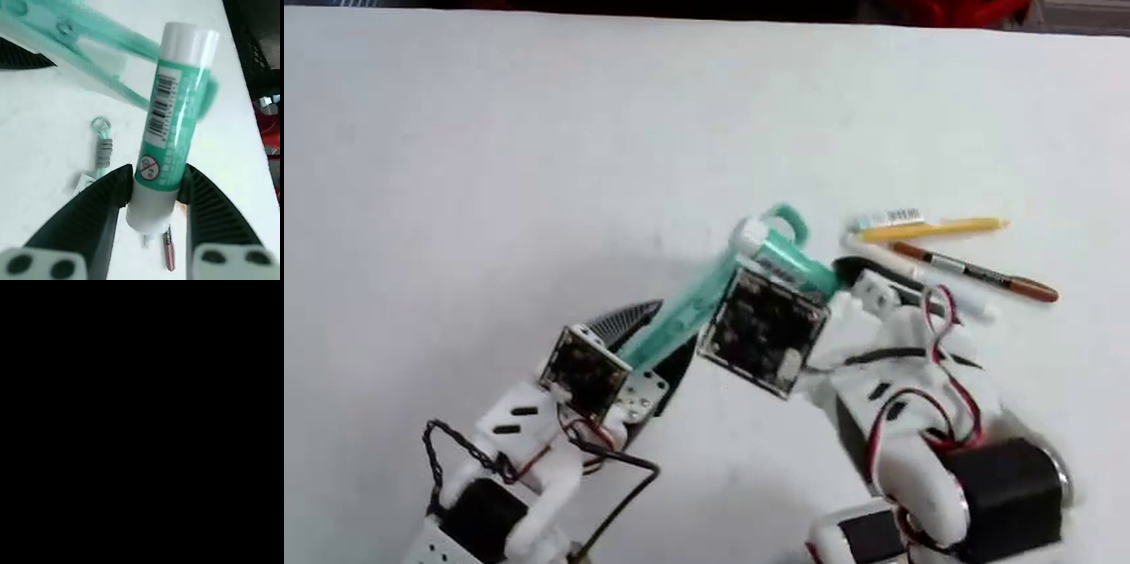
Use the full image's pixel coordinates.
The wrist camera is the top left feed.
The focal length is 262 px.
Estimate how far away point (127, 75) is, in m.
0.381
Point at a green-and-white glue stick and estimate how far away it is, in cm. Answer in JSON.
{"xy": [173, 111], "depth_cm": 11.0}
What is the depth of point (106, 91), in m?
0.363
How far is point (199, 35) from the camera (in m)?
0.102
